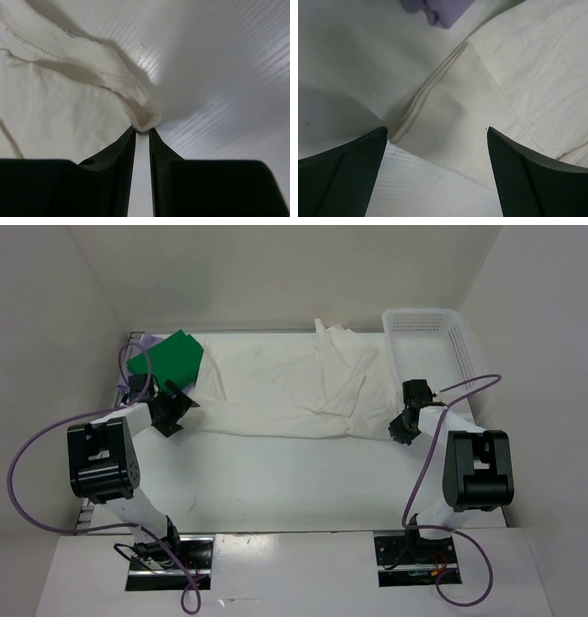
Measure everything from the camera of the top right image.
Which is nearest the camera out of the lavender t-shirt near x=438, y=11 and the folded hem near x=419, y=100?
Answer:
the lavender t-shirt
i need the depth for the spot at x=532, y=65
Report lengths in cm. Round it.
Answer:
about 22 centimeters
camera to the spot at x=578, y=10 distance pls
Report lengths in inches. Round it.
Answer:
about 9 inches
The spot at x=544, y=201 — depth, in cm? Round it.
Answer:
about 7 centimeters
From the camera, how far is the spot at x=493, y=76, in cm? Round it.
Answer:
about 19 centimeters
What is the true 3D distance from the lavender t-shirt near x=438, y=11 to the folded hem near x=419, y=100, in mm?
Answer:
about 71 millimeters
